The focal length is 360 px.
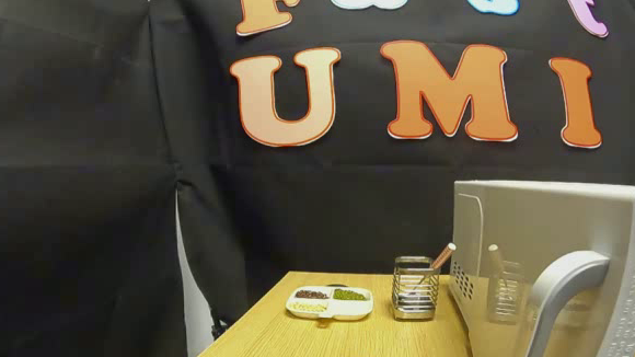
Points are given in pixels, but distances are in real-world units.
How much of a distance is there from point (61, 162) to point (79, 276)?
293mm

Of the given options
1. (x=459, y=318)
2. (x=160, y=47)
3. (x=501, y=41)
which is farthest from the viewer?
(x=160, y=47)

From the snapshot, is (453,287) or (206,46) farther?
(206,46)

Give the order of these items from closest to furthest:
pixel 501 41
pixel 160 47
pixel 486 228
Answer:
pixel 486 228 → pixel 501 41 → pixel 160 47

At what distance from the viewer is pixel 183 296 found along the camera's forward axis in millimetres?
1021

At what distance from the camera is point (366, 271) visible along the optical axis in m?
0.997

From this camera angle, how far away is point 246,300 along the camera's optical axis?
1124 mm

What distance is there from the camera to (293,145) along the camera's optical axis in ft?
3.259

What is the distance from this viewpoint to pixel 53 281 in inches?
21.05

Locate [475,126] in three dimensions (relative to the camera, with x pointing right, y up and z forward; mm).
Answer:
(440, 172, 895)

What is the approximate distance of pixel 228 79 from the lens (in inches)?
40.54

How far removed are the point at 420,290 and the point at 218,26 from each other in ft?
3.419

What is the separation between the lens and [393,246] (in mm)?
968

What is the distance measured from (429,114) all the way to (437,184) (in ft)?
0.704

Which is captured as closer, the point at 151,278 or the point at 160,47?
the point at 151,278

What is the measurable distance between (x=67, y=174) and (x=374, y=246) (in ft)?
2.707

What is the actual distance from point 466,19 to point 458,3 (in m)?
0.073

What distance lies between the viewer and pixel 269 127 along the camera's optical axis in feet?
3.283

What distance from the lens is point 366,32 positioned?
950 millimetres

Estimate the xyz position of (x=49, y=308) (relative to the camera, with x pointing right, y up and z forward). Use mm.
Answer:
(-540, -291, 514)

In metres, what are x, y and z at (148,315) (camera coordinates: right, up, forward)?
(-0.472, -0.439, 0.836)

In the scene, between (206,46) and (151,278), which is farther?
(206,46)

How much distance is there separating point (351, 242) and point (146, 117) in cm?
73.2
